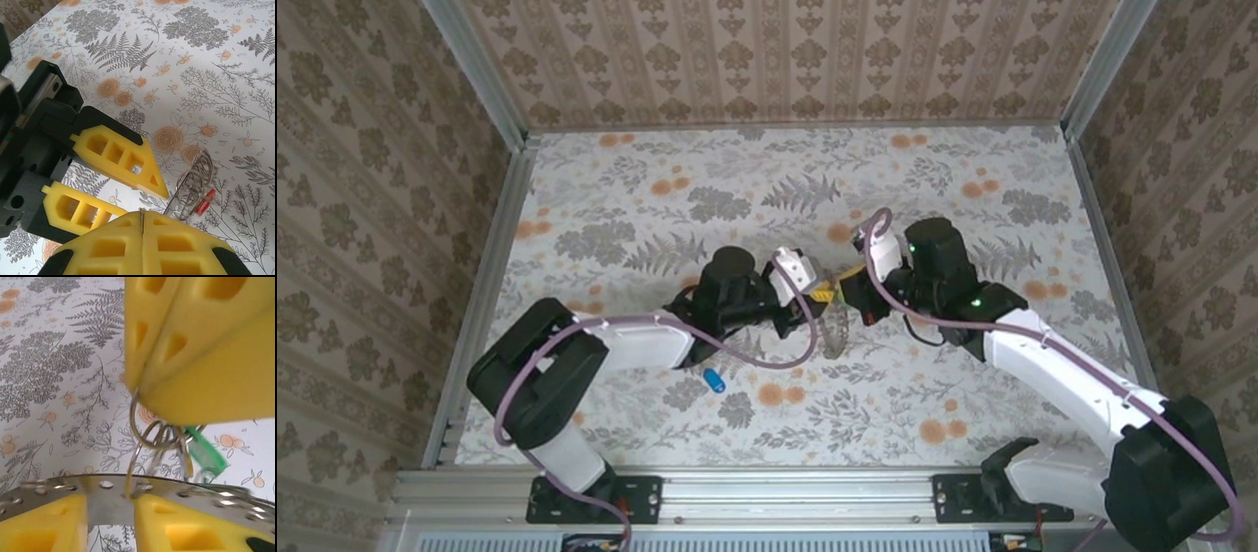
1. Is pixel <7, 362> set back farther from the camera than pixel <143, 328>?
yes
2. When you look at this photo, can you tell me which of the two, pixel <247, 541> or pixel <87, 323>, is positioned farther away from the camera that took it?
pixel <87, 323>
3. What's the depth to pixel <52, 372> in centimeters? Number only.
33.1
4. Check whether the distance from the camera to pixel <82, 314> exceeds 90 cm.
no
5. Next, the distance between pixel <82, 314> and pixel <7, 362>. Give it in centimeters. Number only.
13.3
